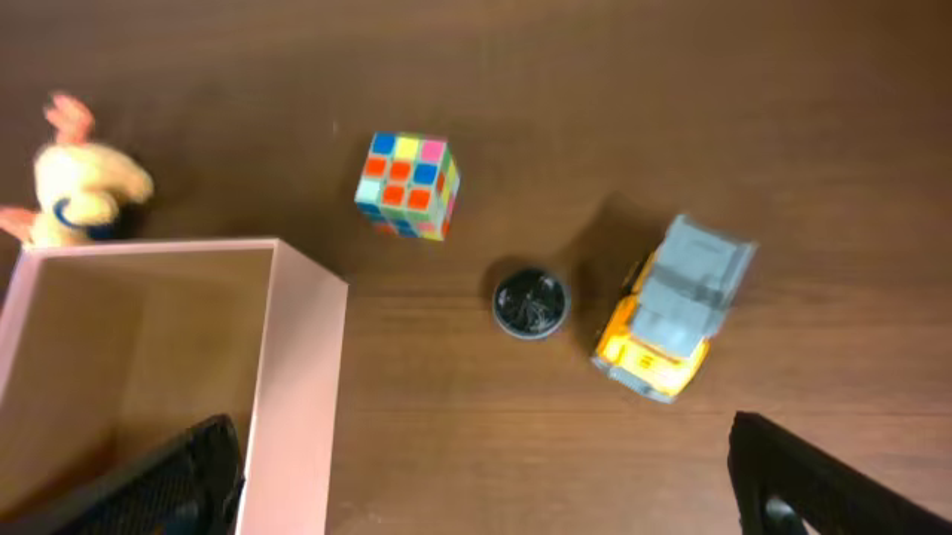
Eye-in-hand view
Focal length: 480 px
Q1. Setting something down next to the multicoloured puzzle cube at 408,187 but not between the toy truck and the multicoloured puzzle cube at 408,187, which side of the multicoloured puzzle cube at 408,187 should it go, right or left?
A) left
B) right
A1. A

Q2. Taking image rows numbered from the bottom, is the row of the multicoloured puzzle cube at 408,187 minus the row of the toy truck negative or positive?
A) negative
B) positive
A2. B

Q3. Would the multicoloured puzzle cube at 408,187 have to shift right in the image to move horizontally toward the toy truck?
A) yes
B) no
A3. A

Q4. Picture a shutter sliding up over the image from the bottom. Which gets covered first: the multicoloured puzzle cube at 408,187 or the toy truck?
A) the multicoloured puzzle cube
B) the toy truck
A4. B

